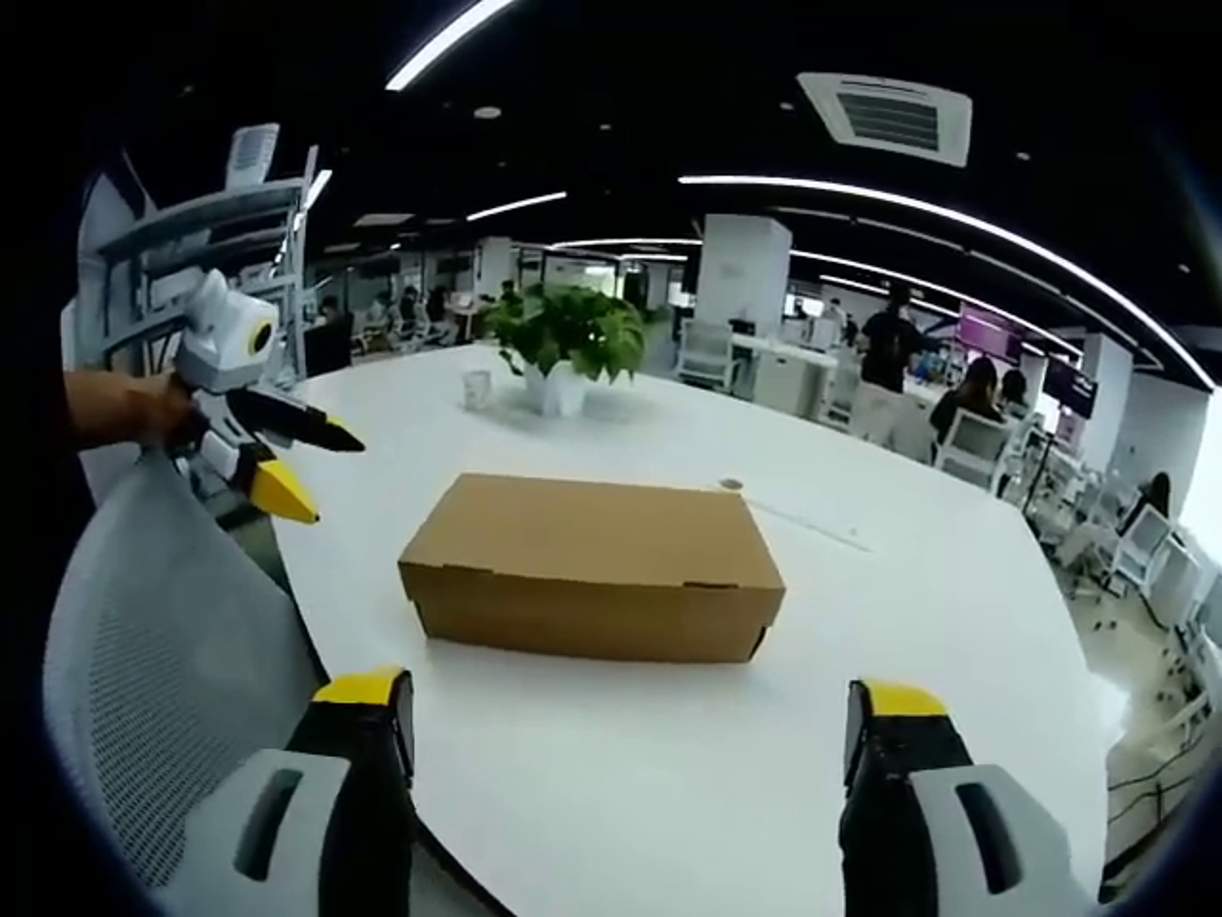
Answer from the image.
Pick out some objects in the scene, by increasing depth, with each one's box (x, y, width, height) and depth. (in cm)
white desk: [275, 346, 831, 571]; 21.3 cm
brown cardboard box: [399, 474, 386, 189]; 28.4 cm
green potted plant: [485, 285, 160, 131]; 75.9 cm
white office chair: [848, 382, 59, 67]; 242.8 cm
white office chair: [819, 348, 42, 84]; 285.8 cm
white desk: [733, 332, 105, 39]; 297.5 cm
white office chair: [676, 319, 59, 73]; 331.9 cm

